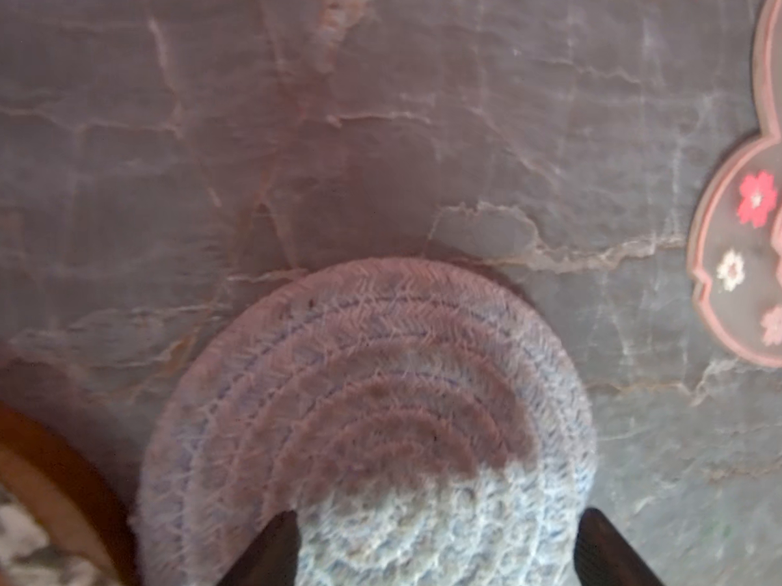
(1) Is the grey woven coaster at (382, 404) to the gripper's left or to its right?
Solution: Left.
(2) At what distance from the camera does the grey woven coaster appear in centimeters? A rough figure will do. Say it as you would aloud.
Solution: Eleven centimetres.
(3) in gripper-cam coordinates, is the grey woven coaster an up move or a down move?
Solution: Up.
